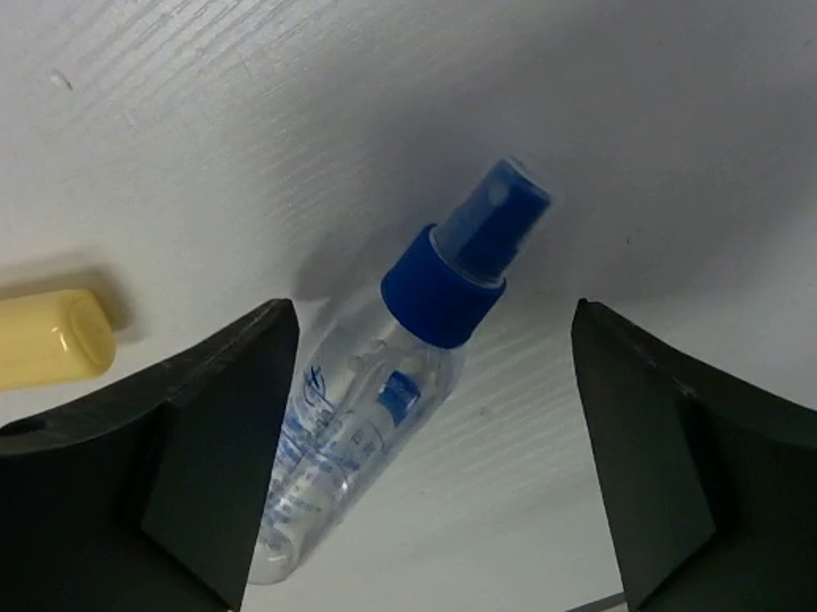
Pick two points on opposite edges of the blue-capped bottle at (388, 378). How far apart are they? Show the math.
Actual size ~ 3.2 cm
Edge pixels: (330, 327), (430, 415)
Size in pixels = sqrt((430 - 330)**2 + (415 - 327)**2) = 133 px
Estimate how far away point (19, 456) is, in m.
0.056
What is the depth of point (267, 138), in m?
0.135
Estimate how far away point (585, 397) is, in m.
0.141
